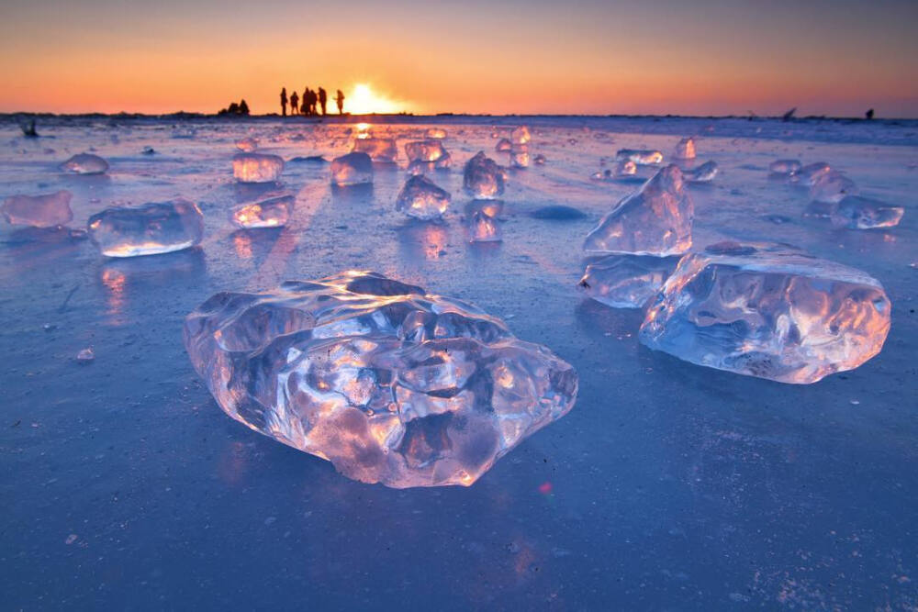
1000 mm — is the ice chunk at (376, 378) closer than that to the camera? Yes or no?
Yes
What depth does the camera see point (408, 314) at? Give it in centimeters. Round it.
The camera is separated from point (408, 314) by 51 cm.
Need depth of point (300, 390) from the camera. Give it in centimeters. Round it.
The camera is separated from point (300, 390) by 47 cm.
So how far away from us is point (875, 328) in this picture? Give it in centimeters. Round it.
The estimated depth of point (875, 328) from the camera is 60 cm.
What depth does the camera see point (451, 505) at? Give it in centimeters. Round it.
The range from the camera to point (451, 505) is 43 cm.
